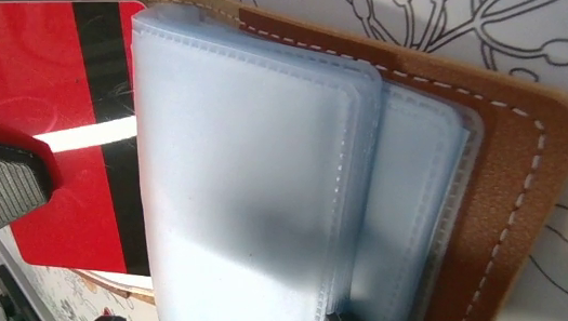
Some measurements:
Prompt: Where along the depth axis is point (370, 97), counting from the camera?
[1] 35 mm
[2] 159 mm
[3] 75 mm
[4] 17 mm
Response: [3]

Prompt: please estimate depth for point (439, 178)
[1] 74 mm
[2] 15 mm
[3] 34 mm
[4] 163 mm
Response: [1]

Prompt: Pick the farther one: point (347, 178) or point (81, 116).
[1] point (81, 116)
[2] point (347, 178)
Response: [1]

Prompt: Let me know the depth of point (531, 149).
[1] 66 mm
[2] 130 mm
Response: [1]

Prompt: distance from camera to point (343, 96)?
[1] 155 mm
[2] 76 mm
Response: [2]

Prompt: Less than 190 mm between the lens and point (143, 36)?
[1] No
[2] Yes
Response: [2]

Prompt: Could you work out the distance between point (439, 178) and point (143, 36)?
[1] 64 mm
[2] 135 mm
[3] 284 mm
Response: [1]

